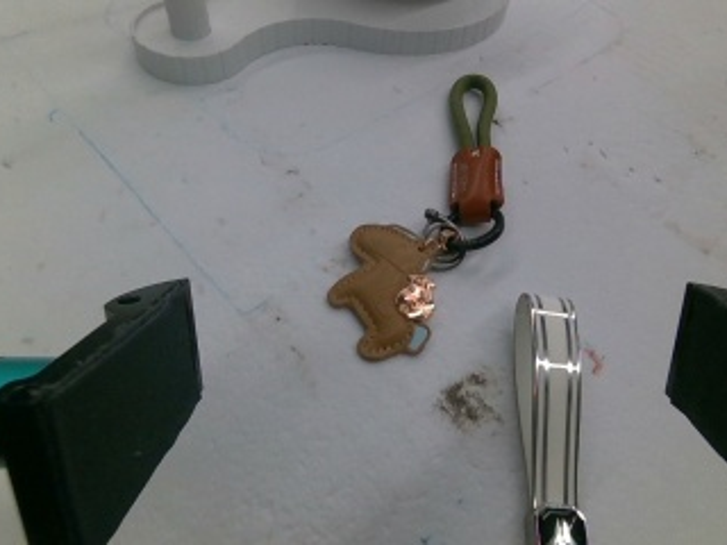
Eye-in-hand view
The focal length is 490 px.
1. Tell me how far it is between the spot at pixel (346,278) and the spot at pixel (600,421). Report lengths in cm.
10.8 cm
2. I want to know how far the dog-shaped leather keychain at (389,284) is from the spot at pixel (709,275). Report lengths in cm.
15.0 cm
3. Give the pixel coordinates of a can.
I can't spot any can.
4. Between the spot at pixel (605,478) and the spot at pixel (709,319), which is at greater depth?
The spot at pixel (605,478)
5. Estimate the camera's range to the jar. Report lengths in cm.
I'd need a view that shows the jar, and this one doesn't.
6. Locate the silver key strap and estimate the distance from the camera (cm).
(548,398), 15.9 cm
